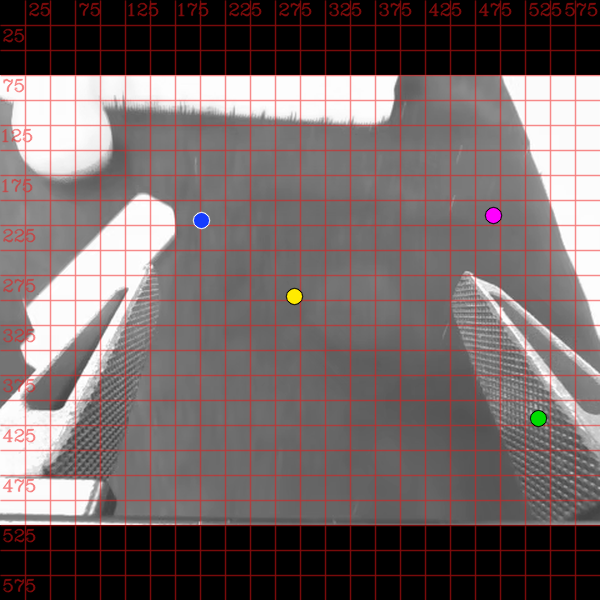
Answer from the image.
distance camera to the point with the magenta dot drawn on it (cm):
36.4
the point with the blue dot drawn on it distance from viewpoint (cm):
33.4
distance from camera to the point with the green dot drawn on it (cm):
8.9
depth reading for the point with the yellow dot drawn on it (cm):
31.0
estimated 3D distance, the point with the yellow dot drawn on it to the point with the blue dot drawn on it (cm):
10.3
